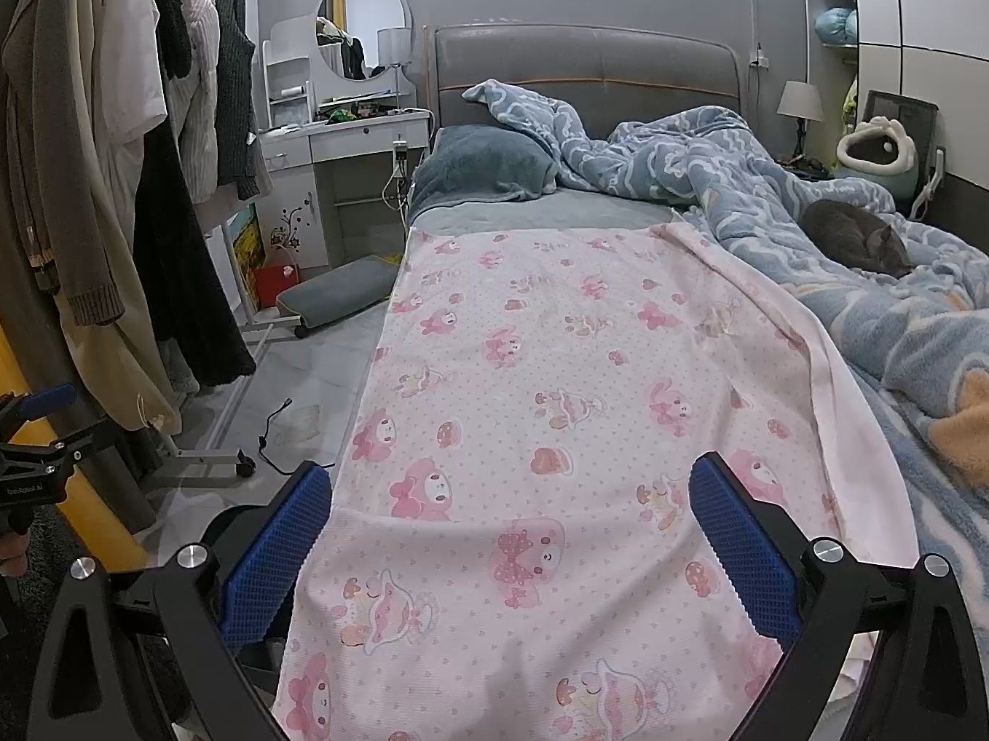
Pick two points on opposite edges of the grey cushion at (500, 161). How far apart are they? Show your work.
Real span ≈ 38.2 cm
Edges: (414, 174), (548, 154)
Apparent span = √((548 - 414)² + (174 - 154)²) = 135 px
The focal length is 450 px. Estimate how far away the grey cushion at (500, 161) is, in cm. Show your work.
Distance from the camera = focal length × real span / apparent span = 450 × 38.2 / 135 = 127.3 cm
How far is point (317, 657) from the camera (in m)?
0.19
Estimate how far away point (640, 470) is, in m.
0.32
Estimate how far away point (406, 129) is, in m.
1.58
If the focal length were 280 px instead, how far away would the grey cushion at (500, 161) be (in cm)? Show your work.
Distance from the camera = focal length × real span / apparent span = 280 × 38.2 / 135 = 79.2 cm
